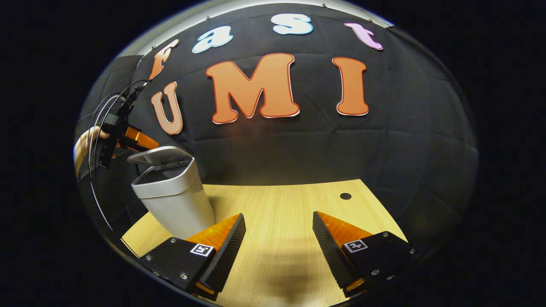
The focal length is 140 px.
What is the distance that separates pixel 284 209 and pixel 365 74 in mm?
684

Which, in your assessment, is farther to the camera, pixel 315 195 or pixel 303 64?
pixel 315 195

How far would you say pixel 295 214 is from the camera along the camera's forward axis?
1.559 feet

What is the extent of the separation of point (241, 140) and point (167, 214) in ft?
1.33

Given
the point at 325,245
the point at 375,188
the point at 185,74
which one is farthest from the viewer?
the point at 375,188

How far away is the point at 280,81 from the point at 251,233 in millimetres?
597

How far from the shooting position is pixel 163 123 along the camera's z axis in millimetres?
521

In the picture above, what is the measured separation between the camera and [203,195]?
1.309 feet

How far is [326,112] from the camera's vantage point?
0.44 metres

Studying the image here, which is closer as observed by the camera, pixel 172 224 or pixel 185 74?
pixel 172 224

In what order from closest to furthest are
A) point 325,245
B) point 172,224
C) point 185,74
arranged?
point 325,245 < point 172,224 < point 185,74

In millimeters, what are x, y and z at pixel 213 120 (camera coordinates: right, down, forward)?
(-237, -165, 488)

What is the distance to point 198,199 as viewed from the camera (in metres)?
0.34

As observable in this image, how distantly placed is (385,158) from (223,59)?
856 mm

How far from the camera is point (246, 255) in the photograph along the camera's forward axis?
12.41 inches

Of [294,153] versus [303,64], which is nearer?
[303,64]

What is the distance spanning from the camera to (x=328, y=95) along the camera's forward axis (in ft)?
1.33

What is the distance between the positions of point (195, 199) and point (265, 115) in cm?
38.4

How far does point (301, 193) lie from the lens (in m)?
0.58

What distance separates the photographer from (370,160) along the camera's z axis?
1.700 feet

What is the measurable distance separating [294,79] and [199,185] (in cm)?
50.5

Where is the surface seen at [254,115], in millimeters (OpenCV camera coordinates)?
(-69, -170, 466)

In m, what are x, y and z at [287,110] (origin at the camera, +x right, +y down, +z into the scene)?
(0.048, -0.184, 0.445)
